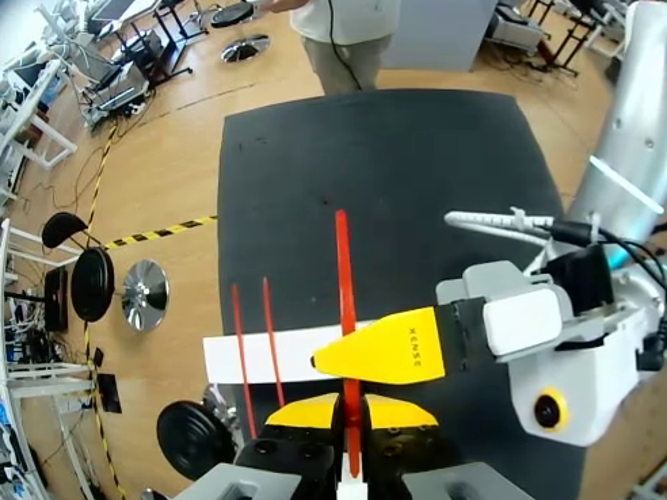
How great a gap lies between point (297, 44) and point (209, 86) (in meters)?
0.69

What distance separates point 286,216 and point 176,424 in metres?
0.83

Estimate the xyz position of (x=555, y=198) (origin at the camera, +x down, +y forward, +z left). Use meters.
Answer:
(-0.119, 0.463, -0.457)

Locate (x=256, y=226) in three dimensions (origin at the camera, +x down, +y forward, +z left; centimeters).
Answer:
(-4.1, 49.2, 13.4)

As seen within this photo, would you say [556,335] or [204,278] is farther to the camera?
[204,278]

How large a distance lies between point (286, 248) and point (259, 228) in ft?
0.21

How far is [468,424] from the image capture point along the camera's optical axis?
0.38 metres

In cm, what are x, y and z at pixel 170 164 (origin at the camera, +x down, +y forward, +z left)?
(-53.1, 149.0, 99.4)

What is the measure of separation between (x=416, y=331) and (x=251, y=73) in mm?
2054

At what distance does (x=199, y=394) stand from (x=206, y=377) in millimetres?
108

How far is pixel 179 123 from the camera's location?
1573mm

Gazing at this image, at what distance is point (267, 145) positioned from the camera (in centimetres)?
53.4

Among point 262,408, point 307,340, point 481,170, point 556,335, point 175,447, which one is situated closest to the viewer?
point 556,335

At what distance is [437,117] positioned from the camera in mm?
525

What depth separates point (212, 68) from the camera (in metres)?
1.71

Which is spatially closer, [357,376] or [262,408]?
[357,376]

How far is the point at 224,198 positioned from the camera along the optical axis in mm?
512

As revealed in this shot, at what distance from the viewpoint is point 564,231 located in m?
0.14

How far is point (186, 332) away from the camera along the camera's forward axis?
4.064 ft

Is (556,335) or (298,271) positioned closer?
(556,335)

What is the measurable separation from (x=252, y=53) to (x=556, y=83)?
7.803 feet

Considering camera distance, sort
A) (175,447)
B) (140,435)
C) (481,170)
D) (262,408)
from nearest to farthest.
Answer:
(262,408) → (481,170) → (175,447) → (140,435)

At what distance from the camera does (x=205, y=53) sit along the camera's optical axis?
1.79 m
